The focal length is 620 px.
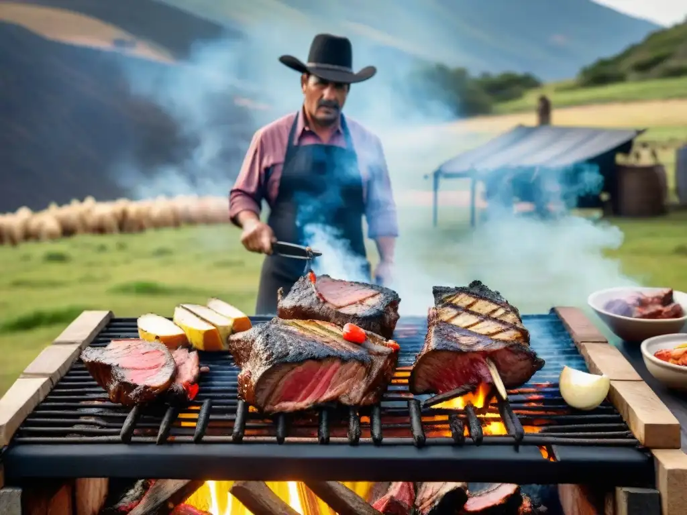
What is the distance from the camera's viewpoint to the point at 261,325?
300 centimetres

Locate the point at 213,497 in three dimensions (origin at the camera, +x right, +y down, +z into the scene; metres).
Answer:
(-0.69, 1.28, 3.29)

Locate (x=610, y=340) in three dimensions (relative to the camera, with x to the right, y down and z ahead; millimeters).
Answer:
(1777, 552, 4113)

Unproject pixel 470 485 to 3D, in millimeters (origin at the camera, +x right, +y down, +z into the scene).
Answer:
(771, 1386, 3744)

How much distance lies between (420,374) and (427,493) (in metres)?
0.71

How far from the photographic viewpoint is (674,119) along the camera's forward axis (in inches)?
390

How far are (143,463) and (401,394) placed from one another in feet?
3.98

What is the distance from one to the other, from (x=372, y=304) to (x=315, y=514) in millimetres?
1138

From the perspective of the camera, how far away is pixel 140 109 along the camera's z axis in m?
10.6

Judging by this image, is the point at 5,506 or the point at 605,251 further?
the point at 605,251

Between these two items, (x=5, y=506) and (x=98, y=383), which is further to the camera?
(x=98, y=383)

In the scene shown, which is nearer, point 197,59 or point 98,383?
point 98,383

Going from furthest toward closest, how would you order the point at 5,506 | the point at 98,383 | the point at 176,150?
the point at 176,150 → the point at 98,383 → the point at 5,506

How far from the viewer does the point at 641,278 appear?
8.55 metres

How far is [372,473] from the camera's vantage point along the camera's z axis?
249 centimetres

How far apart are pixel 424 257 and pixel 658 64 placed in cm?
518

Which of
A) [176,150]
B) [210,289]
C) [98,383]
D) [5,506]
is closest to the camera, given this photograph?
[5,506]

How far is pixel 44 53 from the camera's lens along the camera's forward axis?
33.1 feet

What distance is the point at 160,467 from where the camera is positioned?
251 cm

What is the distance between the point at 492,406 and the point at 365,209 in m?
2.95

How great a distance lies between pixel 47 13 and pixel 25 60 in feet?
2.87

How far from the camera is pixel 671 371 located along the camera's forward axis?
9.96ft

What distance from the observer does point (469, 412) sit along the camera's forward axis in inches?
107
